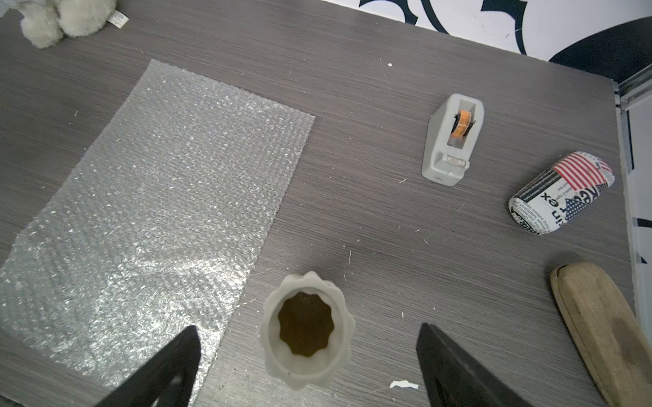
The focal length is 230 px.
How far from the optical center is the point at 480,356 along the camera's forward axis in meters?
0.275

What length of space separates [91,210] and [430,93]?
21.63 inches

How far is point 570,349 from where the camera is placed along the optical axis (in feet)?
0.915

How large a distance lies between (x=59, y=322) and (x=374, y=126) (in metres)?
0.490

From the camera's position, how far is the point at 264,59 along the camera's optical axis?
40.3 centimetres

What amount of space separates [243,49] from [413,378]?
53.3 centimetres

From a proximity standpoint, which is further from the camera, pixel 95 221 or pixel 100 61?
pixel 100 61

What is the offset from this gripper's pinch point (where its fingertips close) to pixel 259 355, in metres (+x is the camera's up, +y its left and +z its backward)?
(-0.117, 0.067, -0.178)

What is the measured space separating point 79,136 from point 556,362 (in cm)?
72.0

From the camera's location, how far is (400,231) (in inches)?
12.46

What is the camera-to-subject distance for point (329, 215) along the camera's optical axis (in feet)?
1.054

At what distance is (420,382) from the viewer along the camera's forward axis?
266 millimetres

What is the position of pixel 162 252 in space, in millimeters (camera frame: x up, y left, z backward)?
(-58, 205, -306)

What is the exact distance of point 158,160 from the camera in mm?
344

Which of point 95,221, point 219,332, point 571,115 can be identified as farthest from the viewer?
point 571,115

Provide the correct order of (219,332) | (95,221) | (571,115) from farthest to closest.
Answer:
(571,115) → (95,221) → (219,332)

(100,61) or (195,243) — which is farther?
(100,61)

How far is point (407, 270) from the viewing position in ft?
0.991

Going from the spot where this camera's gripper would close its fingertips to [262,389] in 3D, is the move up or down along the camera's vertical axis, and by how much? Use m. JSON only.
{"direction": "down", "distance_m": 0.147}

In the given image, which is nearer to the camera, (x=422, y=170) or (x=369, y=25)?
(x=422, y=170)

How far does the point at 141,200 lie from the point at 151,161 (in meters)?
0.058

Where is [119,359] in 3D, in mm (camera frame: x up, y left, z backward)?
(-171, 232, -271)

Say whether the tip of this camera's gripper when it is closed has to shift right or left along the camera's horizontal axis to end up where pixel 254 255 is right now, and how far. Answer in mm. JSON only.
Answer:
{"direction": "left", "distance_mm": 81}

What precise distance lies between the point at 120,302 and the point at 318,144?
328 mm

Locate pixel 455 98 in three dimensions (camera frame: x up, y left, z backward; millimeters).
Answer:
(142, -200, -325)

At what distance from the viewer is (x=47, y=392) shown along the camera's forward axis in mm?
261

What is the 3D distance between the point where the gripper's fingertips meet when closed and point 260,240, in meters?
0.228
